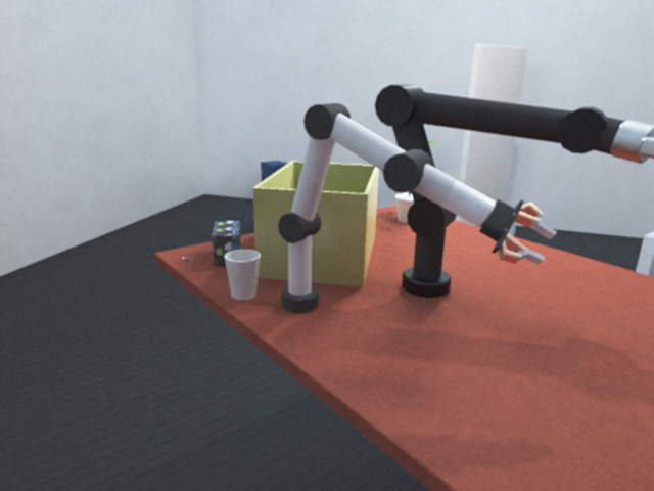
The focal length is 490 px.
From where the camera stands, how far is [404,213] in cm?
163.6

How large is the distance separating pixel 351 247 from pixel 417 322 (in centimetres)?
23.8

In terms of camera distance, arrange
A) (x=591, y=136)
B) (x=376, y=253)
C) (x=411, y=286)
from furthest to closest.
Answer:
(x=376, y=253) → (x=411, y=286) → (x=591, y=136)

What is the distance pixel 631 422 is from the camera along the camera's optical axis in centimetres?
70.4

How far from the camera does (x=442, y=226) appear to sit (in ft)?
3.369

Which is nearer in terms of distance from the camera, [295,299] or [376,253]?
[295,299]

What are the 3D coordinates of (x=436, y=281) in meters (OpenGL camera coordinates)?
(0.245, -0.081, -1.087)

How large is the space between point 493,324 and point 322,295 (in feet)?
1.196

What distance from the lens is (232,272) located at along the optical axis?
1.035 m

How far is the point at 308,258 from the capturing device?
988 mm

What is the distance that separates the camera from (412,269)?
1.153 m

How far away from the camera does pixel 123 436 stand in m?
1.787

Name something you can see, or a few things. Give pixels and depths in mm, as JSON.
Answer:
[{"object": "cup", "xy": [242, 272], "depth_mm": 1030}, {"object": "box", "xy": [225, 240], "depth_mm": 1220}]

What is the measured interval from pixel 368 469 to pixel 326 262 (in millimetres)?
906

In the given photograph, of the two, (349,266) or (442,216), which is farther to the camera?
(349,266)

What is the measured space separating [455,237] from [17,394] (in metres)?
1.852

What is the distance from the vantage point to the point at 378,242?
1.441 metres

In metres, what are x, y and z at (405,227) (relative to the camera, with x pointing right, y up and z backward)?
(0.255, 0.058, -1.593)
